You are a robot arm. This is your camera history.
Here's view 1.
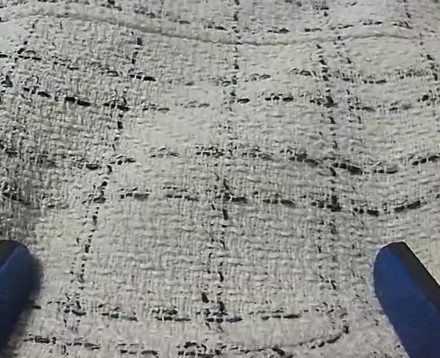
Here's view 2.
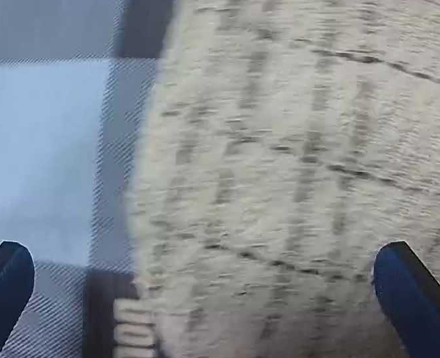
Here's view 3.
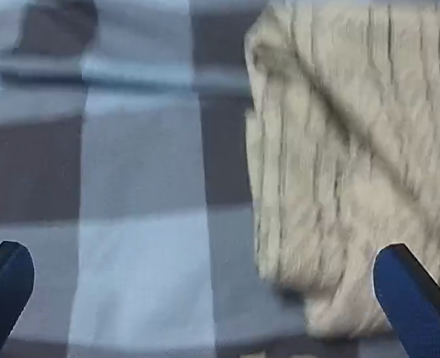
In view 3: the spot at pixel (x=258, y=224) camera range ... 9 inches
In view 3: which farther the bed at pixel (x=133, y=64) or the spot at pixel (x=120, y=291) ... The bed at pixel (x=133, y=64)
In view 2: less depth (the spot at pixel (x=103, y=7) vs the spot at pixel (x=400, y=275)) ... The spot at pixel (x=400, y=275)
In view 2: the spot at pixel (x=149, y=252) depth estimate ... 5 inches
